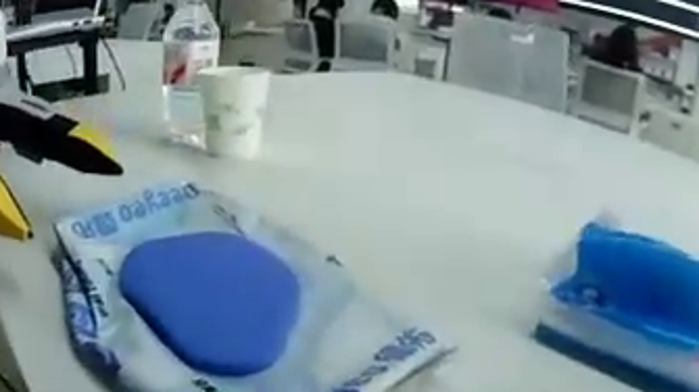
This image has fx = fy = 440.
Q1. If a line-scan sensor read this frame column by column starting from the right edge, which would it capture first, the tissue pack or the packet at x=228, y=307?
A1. the tissue pack

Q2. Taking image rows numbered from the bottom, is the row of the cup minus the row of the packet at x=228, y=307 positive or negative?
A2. positive

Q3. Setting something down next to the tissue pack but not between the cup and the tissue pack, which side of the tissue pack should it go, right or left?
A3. right

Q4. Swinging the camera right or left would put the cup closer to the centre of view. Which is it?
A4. left

